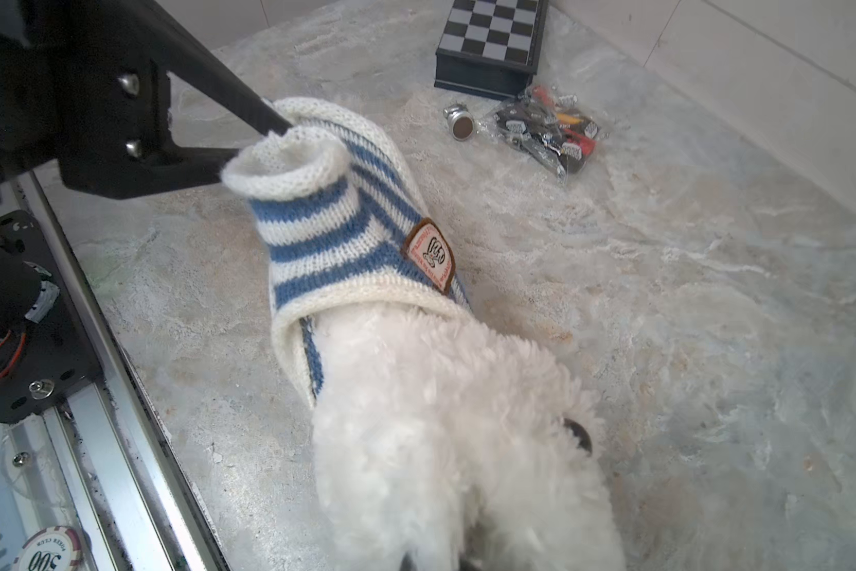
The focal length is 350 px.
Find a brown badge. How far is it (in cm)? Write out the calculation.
Position in the image: (427, 249)
Edges: (411, 231), (454, 273)
Span in pixels = sqrt((454 - 411)^2 + (273 - 231)^2) = 60 px
True span: about 2.9 cm
Distance from the camera = focal length * true span / span in pixels = 350 * 2.9 / 60 = 16.9 cm
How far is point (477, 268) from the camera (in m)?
0.353
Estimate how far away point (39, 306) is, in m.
0.296
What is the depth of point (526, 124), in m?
0.392
